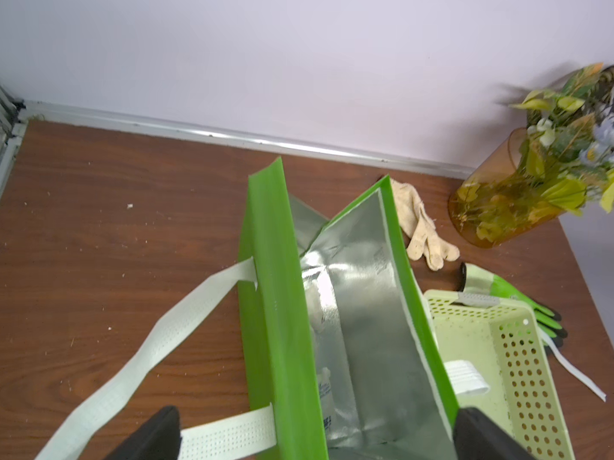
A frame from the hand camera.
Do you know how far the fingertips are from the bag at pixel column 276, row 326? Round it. Around 4 in to the bag at pixel column 276, row 326.
